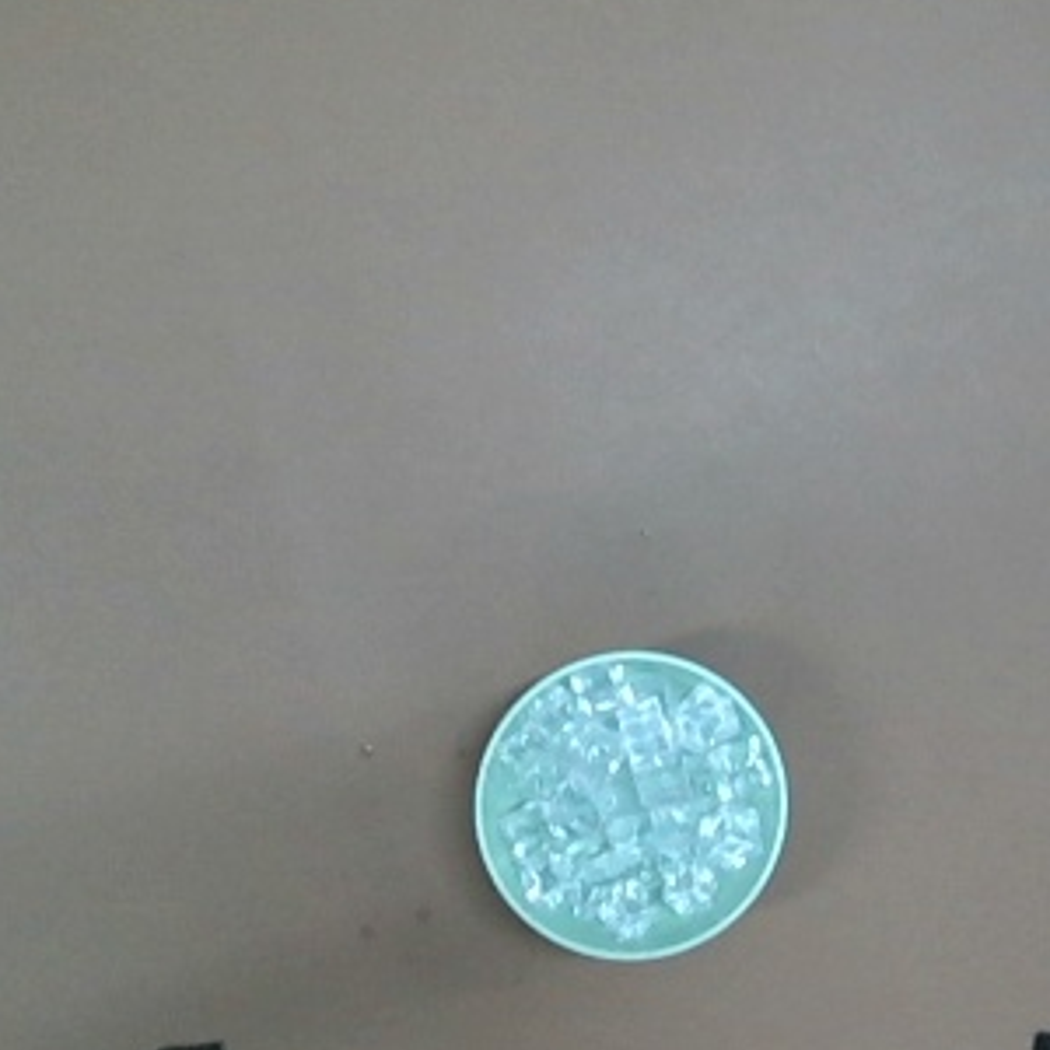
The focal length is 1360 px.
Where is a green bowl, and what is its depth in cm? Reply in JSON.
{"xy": [635, 775], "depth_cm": 59.8}
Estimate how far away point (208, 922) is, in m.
0.62
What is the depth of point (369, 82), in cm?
60.8
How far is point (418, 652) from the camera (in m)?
0.62
